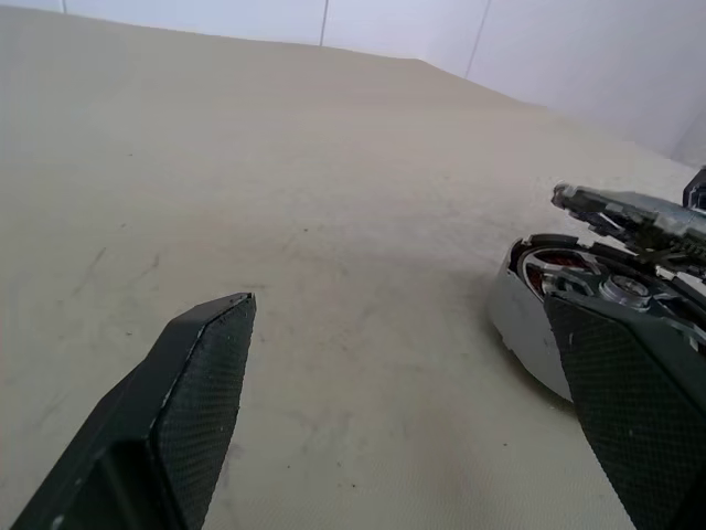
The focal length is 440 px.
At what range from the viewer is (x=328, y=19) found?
787 millimetres

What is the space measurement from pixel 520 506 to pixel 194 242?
0.17 metres

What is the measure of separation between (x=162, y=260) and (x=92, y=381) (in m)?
0.07

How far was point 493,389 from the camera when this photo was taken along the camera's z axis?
0.16 meters

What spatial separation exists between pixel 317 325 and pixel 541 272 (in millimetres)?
89

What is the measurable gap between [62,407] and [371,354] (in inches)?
3.88

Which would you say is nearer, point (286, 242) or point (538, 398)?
point (538, 398)

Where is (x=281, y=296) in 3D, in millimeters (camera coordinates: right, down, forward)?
(-31, 12, 182)

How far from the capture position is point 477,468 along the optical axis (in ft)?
0.43

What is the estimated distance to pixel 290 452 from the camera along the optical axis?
0.12 m

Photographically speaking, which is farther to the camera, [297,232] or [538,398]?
[297,232]

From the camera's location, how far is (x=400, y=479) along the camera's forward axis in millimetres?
124

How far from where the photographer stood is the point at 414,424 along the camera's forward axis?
0.14 metres

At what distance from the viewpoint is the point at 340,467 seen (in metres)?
0.12

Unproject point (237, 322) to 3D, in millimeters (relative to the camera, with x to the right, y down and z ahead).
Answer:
(-25, 12, 91)

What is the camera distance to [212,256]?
195 mm

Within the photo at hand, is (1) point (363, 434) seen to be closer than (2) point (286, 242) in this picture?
Yes
